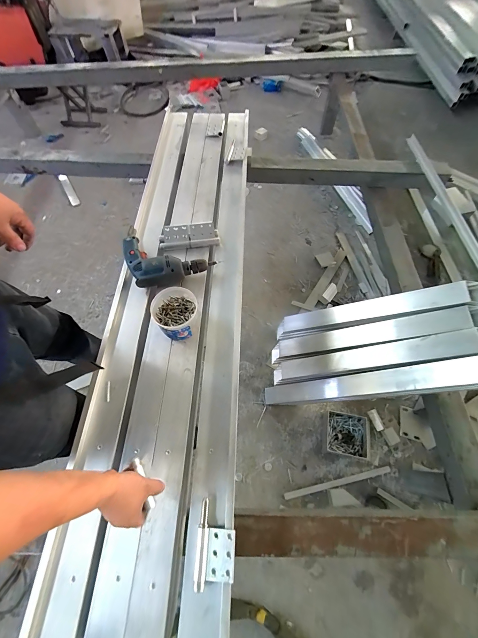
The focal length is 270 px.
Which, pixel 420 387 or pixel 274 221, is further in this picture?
pixel 274 221

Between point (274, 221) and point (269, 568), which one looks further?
point (274, 221)

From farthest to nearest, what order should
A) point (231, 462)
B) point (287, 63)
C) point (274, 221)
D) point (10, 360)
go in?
point (287, 63) → point (274, 221) → point (231, 462) → point (10, 360)

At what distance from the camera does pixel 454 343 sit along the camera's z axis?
0.79 meters

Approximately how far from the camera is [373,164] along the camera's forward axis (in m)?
1.29

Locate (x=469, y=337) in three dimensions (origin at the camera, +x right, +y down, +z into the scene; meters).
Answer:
(0.663, 0.054, 0.772)

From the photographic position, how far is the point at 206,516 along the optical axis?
543mm

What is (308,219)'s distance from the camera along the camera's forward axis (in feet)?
5.53

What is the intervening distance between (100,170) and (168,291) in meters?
0.98

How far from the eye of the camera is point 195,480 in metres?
0.58

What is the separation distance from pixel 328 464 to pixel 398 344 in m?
0.56

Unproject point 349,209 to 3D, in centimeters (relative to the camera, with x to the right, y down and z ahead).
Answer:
(72.1, -71.7, 175.1)

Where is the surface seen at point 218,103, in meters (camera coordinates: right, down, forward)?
(-0.167, -1.796, 2.234)

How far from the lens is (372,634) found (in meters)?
0.86

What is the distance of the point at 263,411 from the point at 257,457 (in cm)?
18.0

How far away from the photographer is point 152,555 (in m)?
0.53

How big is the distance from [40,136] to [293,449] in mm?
2690

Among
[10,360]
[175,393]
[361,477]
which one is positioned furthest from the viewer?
[361,477]

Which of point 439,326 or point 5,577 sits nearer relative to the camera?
point 439,326

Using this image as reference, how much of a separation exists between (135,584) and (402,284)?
3.941 ft

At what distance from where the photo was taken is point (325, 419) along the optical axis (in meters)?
1.15

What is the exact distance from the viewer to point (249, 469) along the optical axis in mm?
1080

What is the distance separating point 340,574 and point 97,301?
1.57 meters
